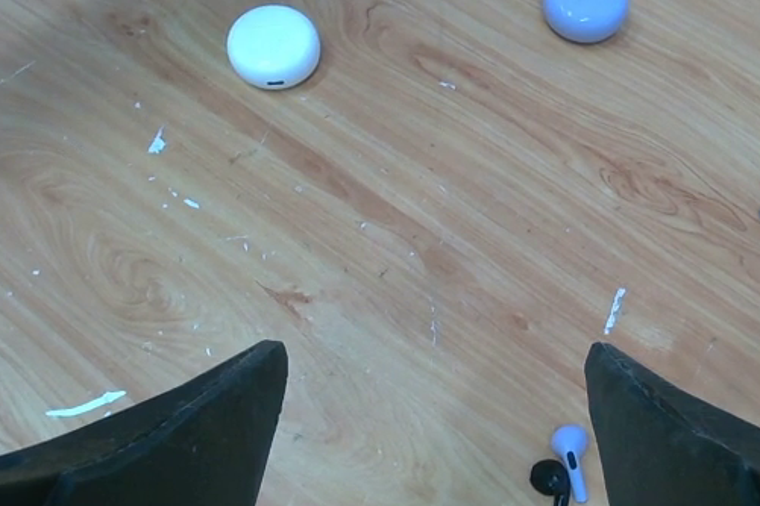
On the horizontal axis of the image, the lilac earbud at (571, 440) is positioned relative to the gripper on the right.
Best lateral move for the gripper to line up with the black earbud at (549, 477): right.
